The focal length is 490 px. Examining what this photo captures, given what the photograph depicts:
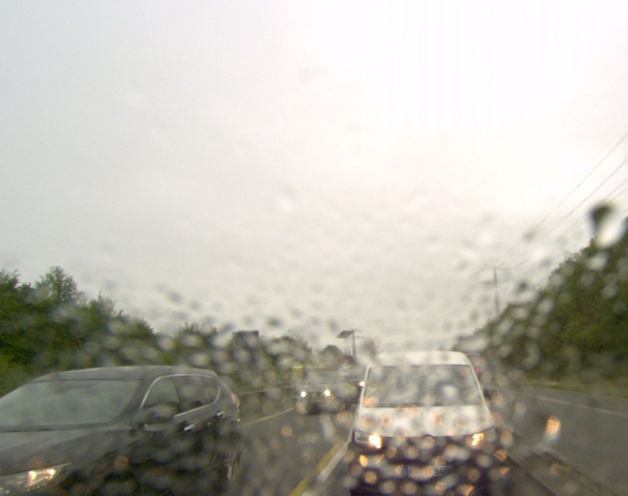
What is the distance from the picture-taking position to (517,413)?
1509 centimetres

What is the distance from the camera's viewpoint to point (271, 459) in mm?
9196

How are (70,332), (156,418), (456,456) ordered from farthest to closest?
(70,332) > (156,418) > (456,456)

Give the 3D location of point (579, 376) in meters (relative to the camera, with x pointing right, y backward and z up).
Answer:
(18.18, -30.38, -8.39)

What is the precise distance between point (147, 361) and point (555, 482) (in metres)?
67.1

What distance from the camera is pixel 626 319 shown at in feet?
84.6

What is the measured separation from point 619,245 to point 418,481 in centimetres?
4435

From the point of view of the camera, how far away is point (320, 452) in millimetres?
9550

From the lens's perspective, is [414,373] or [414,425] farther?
[414,373]

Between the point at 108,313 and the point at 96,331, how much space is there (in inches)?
171

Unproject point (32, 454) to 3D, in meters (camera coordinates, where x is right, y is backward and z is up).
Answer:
(-2.23, -4.17, -1.68)

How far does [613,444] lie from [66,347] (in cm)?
5253

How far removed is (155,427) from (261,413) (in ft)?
51.3

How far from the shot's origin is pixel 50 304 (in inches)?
1985

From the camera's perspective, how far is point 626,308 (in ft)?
83.9

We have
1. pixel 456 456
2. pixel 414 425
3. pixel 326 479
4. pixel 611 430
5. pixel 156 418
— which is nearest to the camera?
pixel 456 456

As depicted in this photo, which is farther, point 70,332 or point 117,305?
point 117,305

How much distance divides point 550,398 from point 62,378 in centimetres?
4381

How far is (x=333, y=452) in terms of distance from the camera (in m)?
9.40

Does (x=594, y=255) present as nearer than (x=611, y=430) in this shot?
No

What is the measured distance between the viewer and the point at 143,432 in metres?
4.55

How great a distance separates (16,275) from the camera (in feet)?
159

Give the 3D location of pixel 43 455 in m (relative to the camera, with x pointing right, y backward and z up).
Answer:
(-2.10, -4.08, -1.66)
